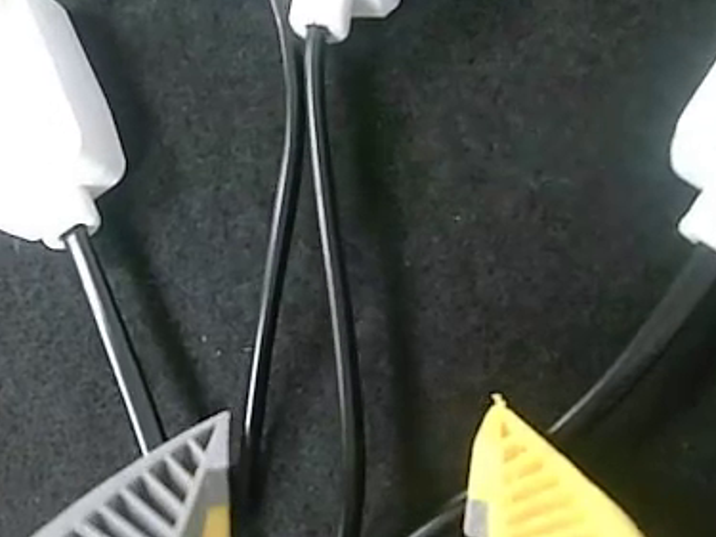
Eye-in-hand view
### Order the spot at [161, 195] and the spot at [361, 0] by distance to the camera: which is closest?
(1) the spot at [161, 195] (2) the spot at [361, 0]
2

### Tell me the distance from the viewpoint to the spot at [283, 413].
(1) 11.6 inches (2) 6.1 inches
2

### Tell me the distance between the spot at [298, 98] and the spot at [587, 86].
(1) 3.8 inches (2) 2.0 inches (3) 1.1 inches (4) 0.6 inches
2

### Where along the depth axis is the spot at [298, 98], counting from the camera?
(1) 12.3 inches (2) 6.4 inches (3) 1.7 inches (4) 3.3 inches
2

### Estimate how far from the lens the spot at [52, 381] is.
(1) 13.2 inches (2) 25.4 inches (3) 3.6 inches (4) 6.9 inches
4

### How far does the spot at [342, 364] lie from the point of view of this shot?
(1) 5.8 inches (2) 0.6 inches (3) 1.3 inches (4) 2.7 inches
1

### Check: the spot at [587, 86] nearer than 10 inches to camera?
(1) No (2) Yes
2

